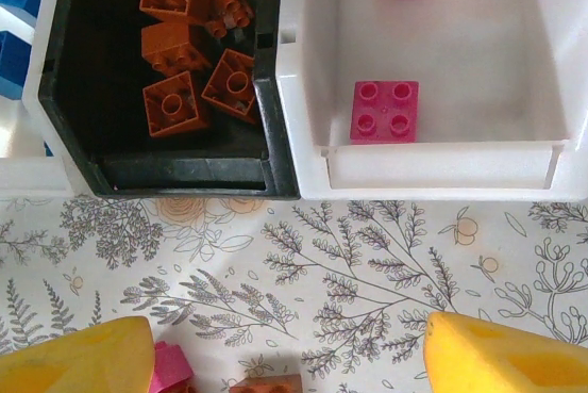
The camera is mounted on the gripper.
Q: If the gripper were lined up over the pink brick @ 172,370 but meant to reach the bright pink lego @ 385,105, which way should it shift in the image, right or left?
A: Right
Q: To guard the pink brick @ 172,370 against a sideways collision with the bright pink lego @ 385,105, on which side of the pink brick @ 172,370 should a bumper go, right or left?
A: Right
